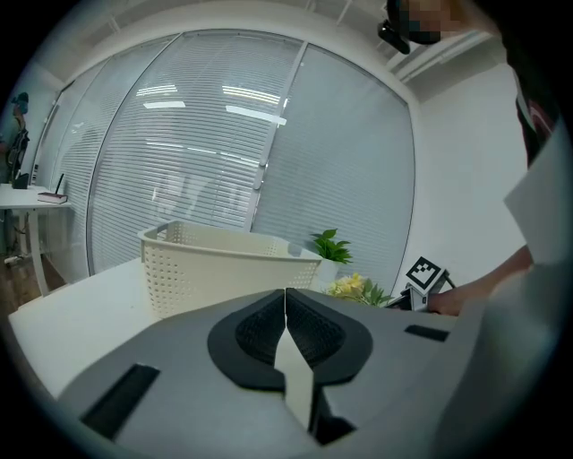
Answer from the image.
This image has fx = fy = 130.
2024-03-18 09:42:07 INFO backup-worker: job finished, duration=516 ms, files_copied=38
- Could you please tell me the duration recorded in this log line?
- 516 ms
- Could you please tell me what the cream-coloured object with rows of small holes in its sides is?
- It is a plastic basket.
- Need to know the nearer one: the point at (382, 209) or the basket @ (224, 265). Tell me briefly.
- The basket @ (224, 265) is in front.
- Report the depth value at the flowers @ (354, 287). Round it. Tell me briefly.
- 29 cm, roughly.
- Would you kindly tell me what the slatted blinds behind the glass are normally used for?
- They are normally used to block light and give privacy.
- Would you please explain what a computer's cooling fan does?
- It moves air through the computer to carry heat away from its components.
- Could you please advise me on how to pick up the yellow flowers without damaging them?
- Grip gently, below the petals.
- Find the distance between the point at (216, 150) and the camera. Round it. Tell me briefly.
- Its depth is about 51 cm.
- If you measured straight from the flowers @ (354, 287) to the basket @ (224, 265) with a ruler, what would you get? Round it. Tell me briefly.
- ~29 cm
